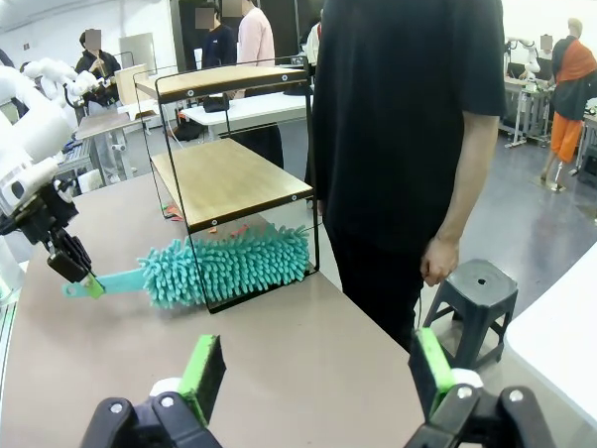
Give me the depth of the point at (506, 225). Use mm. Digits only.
2220
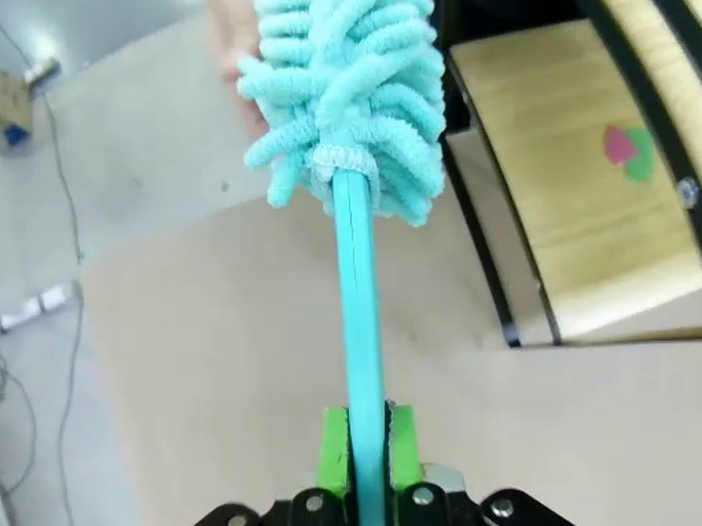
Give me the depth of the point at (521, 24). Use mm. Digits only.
308
